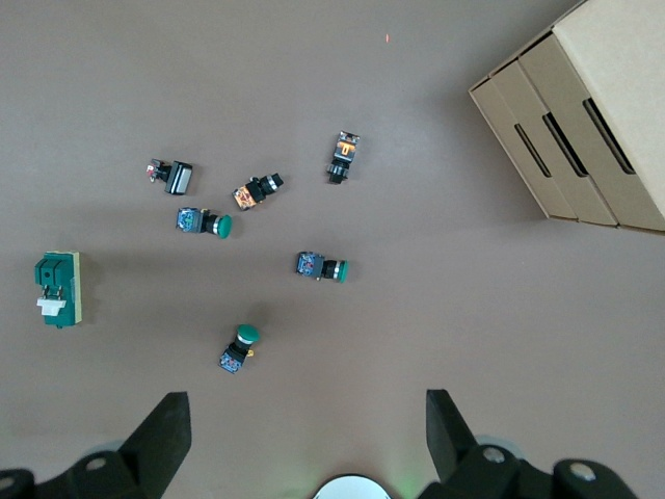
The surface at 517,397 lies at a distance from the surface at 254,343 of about 46.7 cm.
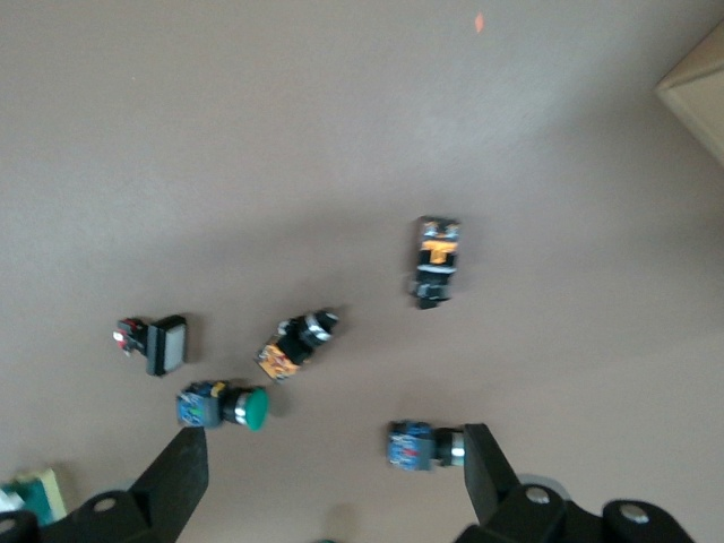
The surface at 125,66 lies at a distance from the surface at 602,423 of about 53.1 cm.
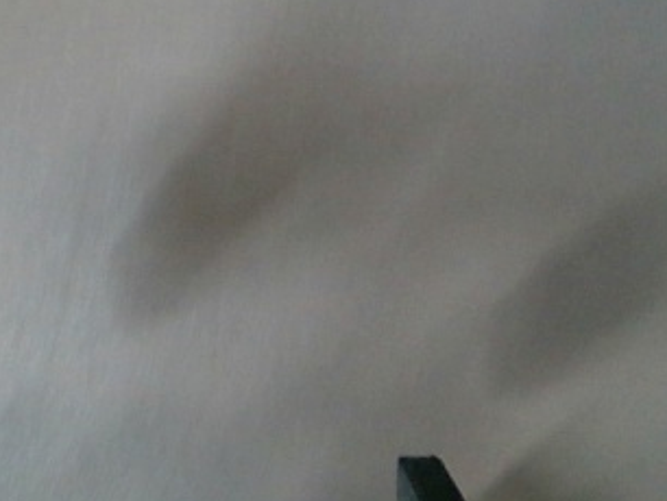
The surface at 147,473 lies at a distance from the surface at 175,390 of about 2.5 cm.
